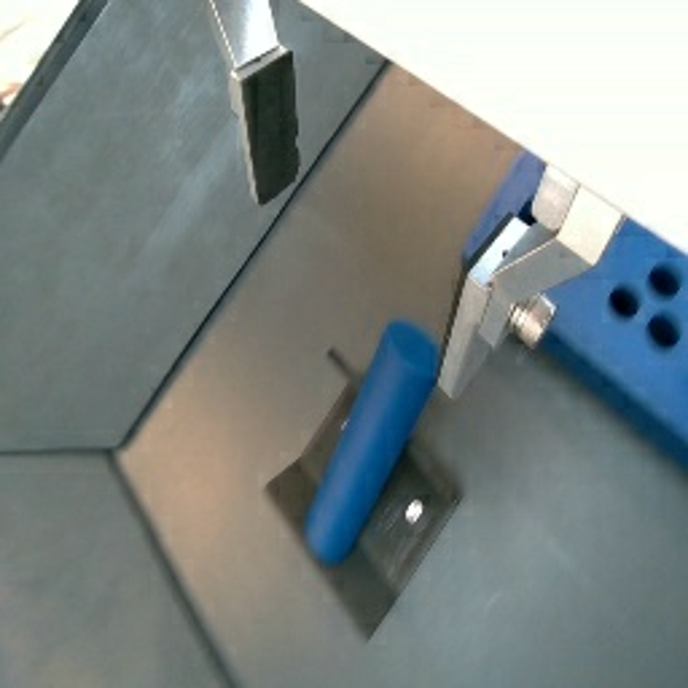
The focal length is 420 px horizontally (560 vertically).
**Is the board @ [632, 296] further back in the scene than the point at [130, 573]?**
No

